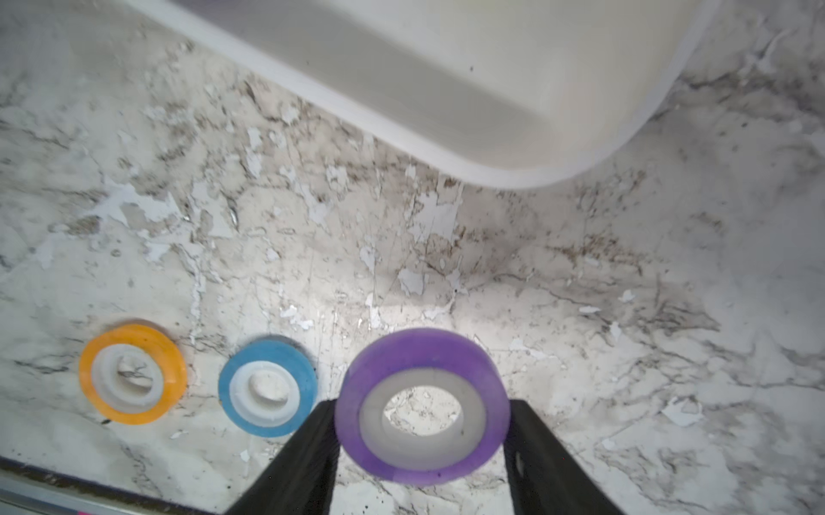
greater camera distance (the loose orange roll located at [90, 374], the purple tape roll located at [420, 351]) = loose orange roll
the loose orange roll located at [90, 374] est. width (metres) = 0.056
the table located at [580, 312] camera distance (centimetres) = 16.5
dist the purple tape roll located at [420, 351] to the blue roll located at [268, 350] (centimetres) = 12.1
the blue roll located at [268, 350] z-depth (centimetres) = 16.2
